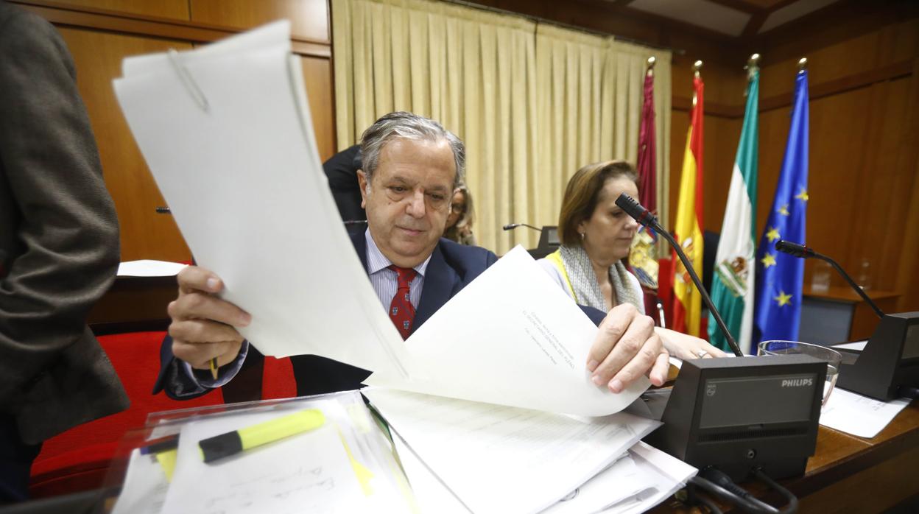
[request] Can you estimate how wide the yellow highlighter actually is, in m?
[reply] ~0.018 meters
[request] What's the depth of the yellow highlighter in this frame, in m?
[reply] ~0.406 meters
